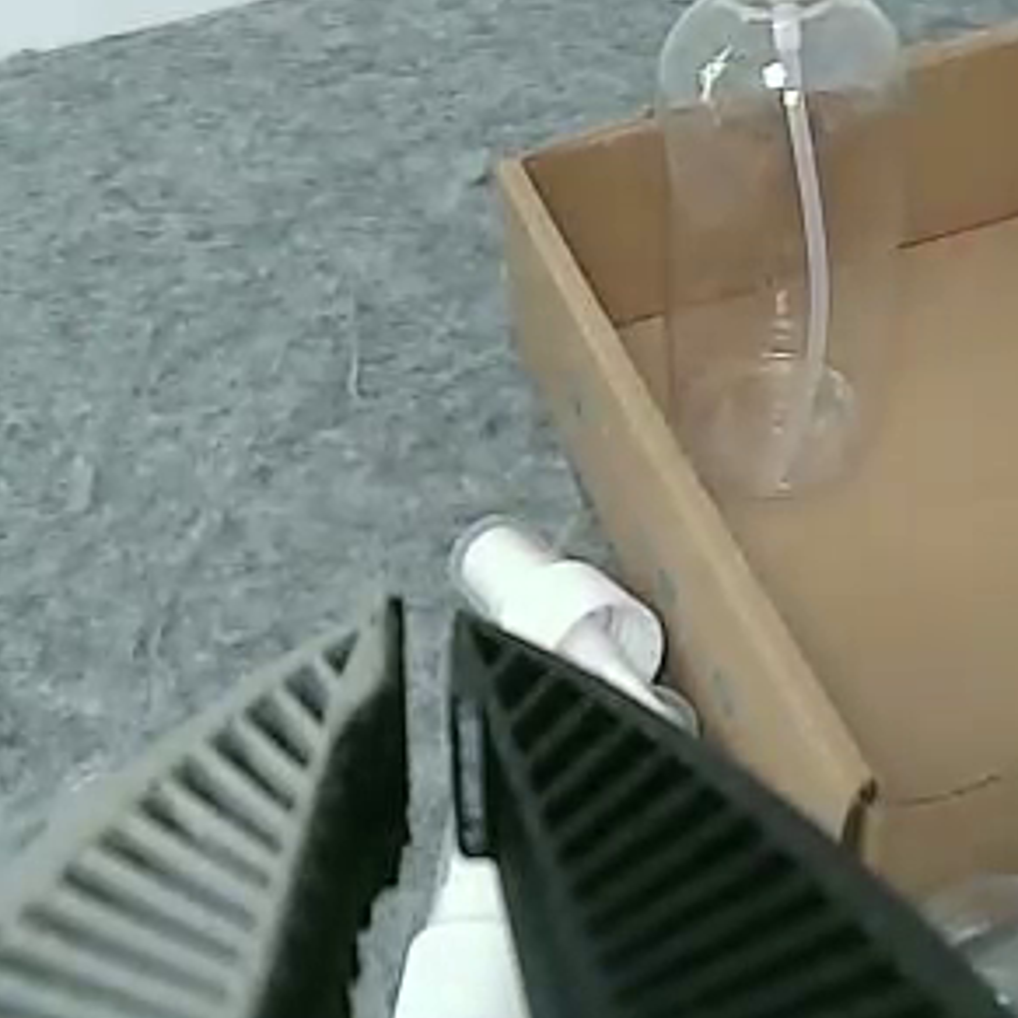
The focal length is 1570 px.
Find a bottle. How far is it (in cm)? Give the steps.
Pixel: (778, 71)
Endpoints: (659, 76), (900, 76)
Size in pixels = 900 - 659 = 241 px
Real size ≈ 4.8 cm
Depth = focal length × real size / size in pixels = 1570 × 4.8 / 241 = 31.3 cm
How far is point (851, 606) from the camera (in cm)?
34.7
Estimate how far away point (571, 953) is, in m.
0.09
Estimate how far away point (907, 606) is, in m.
0.35
